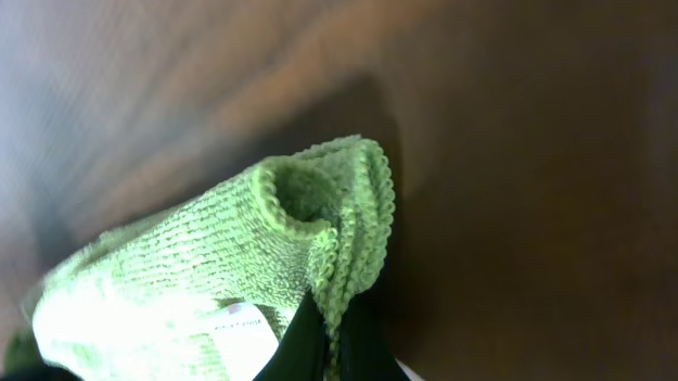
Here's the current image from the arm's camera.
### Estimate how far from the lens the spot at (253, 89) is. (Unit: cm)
It's roughly 10.8 cm from the lens.

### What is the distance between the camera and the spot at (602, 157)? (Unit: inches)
It's 2.4 in away.

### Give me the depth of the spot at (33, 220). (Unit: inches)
Somewhere near 10.3 in.

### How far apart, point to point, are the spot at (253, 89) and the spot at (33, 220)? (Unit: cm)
About 26.5 cm.

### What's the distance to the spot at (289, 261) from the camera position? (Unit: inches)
3.5 in from the camera.

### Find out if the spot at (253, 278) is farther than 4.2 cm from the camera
yes

